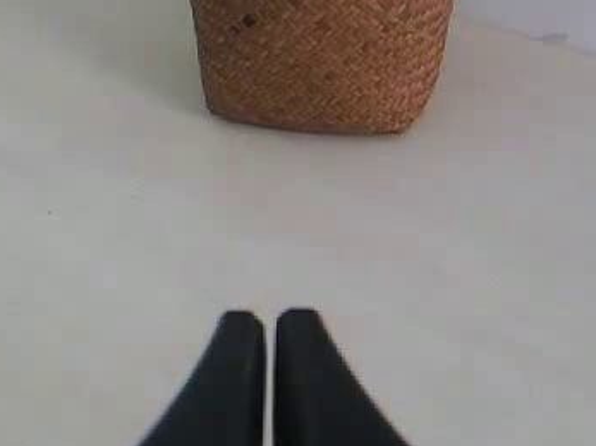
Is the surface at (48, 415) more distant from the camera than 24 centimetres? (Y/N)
Y.
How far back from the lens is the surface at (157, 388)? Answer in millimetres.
I'd say 474 millimetres.
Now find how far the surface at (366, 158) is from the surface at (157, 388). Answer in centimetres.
Roughly 23.7 centimetres in a straight line.
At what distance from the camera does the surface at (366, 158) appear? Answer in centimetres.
62.0 centimetres or so.
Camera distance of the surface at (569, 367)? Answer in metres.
Looks like 0.479 metres.
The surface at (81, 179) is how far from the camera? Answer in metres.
0.611 metres, roughly.
